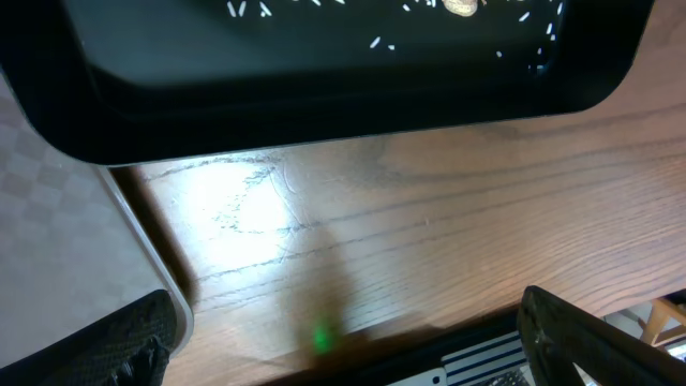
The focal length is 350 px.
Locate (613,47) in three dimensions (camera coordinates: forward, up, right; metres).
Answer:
(0.174, 0.073, 0.139)

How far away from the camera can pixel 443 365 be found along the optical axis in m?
0.292

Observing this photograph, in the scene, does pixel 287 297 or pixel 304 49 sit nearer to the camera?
pixel 304 49

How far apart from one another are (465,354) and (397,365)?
6.1cm

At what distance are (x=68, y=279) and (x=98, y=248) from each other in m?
0.031

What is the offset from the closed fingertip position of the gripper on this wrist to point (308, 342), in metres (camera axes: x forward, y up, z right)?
(0.189, -0.089, -0.026)

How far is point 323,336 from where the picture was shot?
28.4cm

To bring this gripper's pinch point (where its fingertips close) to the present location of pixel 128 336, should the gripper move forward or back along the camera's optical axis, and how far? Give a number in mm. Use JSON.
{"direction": "back", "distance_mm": 18}

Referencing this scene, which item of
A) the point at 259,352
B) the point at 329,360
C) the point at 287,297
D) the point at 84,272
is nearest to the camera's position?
the point at 84,272

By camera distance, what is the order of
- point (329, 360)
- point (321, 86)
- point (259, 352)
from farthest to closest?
point (329, 360) → point (259, 352) → point (321, 86)

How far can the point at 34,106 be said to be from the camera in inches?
5.22

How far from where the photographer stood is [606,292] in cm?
33.9

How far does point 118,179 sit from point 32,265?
0.076m

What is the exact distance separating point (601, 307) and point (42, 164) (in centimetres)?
47.2

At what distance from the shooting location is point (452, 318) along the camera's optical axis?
30.9 cm

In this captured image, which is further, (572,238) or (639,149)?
(572,238)

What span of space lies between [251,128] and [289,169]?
0.142 ft

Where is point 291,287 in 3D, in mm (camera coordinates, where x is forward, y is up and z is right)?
(253, -70, -36)

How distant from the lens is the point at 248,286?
24.5cm

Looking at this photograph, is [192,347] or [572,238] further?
[572,238]

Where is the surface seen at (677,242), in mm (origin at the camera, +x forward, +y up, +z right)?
(325, -48, 318)

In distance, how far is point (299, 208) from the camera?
22.4cm

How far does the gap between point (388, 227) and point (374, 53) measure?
0.118 m

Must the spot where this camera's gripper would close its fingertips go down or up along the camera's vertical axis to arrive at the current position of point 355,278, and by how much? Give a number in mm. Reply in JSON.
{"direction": "down", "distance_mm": 30}

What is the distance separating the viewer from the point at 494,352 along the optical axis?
30.8 centimetres

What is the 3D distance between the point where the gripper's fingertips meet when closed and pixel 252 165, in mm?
130

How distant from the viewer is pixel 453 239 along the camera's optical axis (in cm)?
26.4
